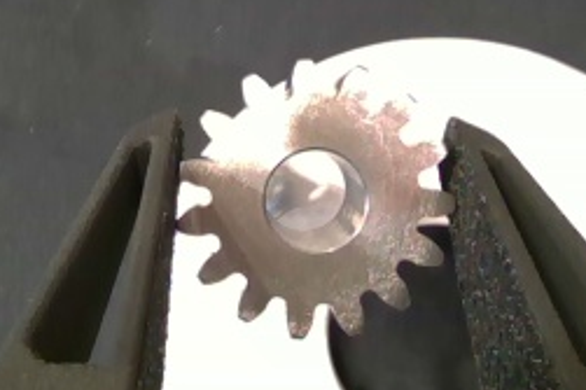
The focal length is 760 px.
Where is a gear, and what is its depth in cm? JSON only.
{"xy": [307, 244], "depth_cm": 11.3}
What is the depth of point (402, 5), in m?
0.185
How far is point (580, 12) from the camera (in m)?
0.182
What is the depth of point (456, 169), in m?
0.115
